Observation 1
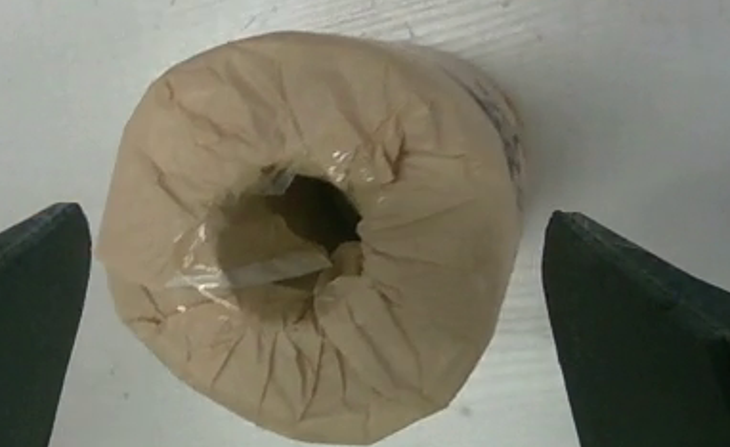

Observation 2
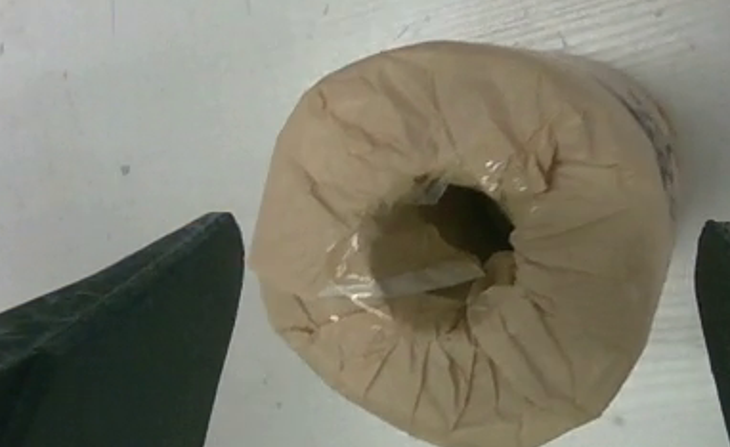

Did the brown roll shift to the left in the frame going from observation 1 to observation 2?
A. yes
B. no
B.
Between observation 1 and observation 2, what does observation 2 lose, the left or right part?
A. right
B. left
A.
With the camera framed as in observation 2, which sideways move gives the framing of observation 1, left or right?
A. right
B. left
A.
